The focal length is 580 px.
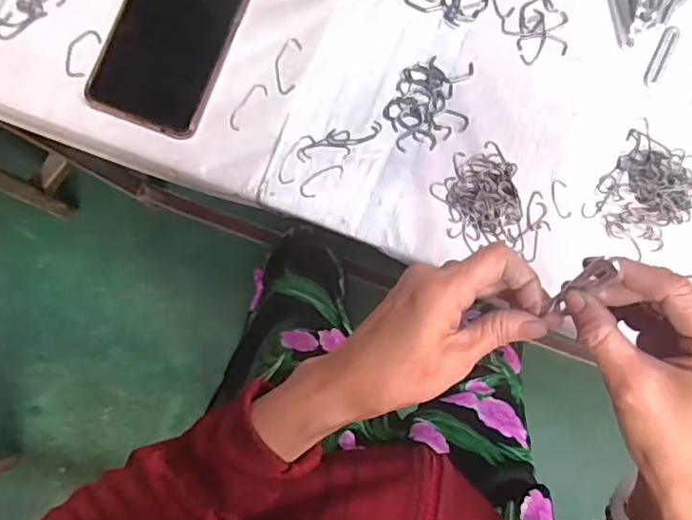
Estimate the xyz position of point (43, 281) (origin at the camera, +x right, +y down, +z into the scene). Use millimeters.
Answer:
(-584, 46, 1275)

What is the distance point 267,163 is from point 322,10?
130 mm

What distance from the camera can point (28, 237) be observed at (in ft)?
4.13

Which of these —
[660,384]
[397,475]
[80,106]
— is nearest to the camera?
[660,384]

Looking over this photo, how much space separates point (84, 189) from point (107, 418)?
46.4 cm

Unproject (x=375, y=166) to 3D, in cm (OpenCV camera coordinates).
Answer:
(2.7, -7.3, 46.4)

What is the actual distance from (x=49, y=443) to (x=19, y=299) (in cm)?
30.2

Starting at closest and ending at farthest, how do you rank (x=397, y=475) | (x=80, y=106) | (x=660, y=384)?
1. (x=660, y=384)
2. (x=397, y=475)
3. (x=80, y=106)

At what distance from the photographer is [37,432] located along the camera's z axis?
127.1 centimetres

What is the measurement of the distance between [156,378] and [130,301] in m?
0.18

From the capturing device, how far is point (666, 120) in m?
0.46

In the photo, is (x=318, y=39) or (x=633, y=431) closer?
(x=633, y=431)

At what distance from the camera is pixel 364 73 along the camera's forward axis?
1.543ft

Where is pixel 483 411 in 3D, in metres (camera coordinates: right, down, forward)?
(0.163, 0.175, 0.650)

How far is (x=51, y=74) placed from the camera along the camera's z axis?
1.544 feet

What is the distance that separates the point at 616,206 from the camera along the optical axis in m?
0.46

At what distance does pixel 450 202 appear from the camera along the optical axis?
1.502 feet

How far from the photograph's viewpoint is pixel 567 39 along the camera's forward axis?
466 millimetres

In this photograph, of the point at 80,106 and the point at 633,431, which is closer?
the point at 633,431

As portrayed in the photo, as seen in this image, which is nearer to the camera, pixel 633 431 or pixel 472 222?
pixel 633 431

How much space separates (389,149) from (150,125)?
0.17 meters

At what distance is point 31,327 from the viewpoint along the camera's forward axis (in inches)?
49.34

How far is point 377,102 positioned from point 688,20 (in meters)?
0.28
